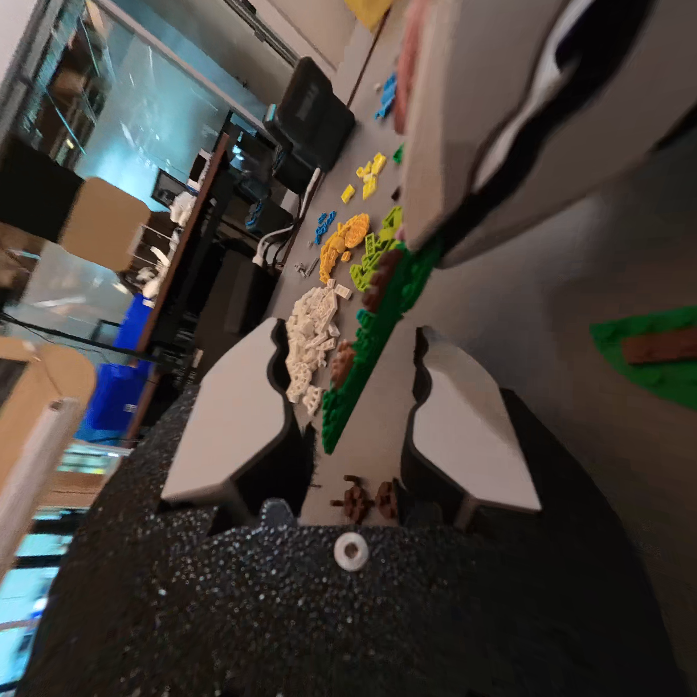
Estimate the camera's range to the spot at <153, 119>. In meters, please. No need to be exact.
The depth is 3.0 meters.
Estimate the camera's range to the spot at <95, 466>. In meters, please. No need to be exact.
The depth is 2.5 meters.
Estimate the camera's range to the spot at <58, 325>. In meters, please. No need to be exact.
The depth is 2.9 meters.
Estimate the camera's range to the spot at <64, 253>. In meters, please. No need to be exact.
The depth is 2.9 meters.
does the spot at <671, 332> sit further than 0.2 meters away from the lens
no
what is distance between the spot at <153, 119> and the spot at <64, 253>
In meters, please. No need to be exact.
1.6 meters
